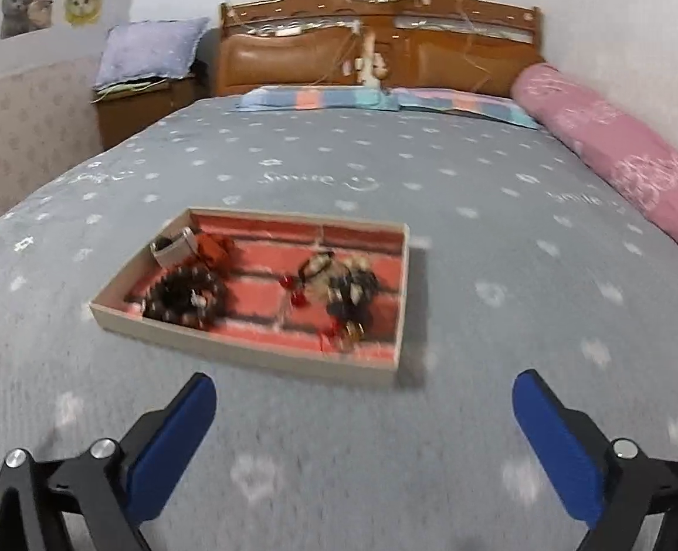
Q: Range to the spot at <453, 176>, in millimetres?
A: 727 mm
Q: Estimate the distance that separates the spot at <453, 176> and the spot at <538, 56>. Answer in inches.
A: 56.2 in
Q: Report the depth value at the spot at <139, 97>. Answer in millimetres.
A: 1569 mm
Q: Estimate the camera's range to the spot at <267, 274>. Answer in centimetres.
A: 42.8 cm
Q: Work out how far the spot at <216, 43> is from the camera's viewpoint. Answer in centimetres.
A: 168.0 cm
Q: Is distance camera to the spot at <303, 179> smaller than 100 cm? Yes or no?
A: yes
